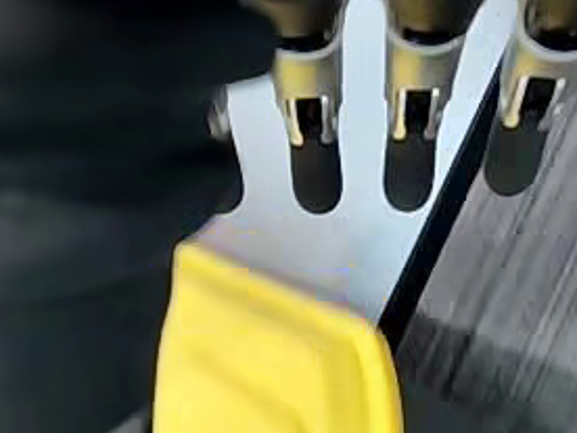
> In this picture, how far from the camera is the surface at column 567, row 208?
About 77.7cm.
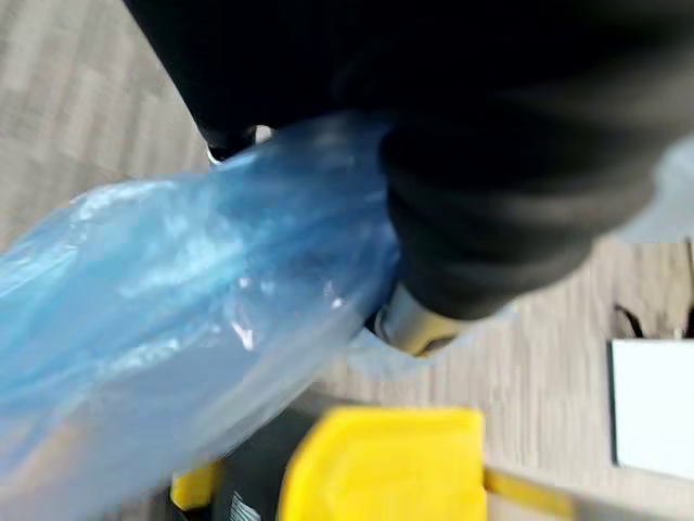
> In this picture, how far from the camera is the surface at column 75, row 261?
About 10.4cm.
